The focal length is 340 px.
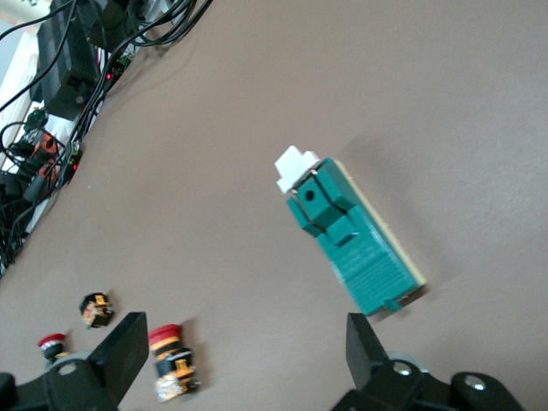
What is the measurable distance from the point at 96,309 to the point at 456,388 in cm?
49.7

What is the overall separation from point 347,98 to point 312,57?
0.214 ft

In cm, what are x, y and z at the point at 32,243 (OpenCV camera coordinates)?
(-54.4, 8.6, 75.5)

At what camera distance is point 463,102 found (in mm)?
237

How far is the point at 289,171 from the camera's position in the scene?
0.874ft

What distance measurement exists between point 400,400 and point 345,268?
156 mm

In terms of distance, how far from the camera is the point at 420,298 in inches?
9.31

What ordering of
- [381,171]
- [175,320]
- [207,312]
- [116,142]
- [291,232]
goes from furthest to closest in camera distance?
1. [116,142]
2. [175,320]
3. [207,312]
4. [291,232]
5. [381,171]

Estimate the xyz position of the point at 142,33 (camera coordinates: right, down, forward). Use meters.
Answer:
(-0.195, -0.254, 0.498)

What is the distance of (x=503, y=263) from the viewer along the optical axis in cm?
20.9

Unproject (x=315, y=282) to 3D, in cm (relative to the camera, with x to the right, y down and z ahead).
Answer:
(3.6, 6.7, 29.2)

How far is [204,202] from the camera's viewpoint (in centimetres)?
40.0

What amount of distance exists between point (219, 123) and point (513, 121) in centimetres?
28.9

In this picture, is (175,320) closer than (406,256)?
No

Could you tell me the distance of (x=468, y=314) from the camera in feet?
0.711

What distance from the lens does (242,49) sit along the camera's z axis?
393mm

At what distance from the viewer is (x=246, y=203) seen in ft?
1.167

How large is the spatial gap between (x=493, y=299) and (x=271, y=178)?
8.27 inches

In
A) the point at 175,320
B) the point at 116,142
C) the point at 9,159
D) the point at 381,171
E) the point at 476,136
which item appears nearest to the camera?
the point at 476,136

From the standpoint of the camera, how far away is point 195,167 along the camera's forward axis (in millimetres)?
419

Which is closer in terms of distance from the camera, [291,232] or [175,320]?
[291,232]

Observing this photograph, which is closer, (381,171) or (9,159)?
(381,171)

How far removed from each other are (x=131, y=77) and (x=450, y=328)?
1.860ft
